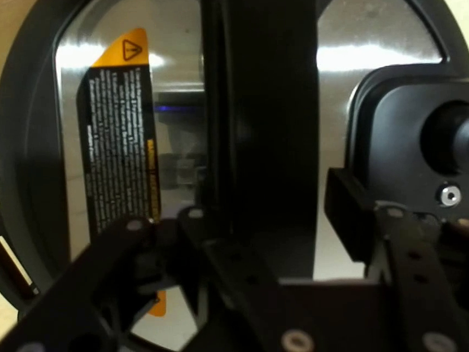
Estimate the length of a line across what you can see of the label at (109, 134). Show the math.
Real span ≈ 3.4 cm
Opposite edges: (80, 137), (155, 130)
Span in pixels = √((155 − 80)² + (137 − 130)²) = 75 px
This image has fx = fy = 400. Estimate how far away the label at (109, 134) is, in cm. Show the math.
Distance from the camera = focal length × real span / span in pixels = 400 × 3.4 / 75 = 18.1 cm
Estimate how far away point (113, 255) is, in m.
0.11
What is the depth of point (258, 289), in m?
0.09
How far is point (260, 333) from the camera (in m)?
0.07
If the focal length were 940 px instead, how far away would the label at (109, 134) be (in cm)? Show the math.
Distance from the camera = focal length × real span / span in pixels = 940 × 3.4 / 75 = 42.6 cm
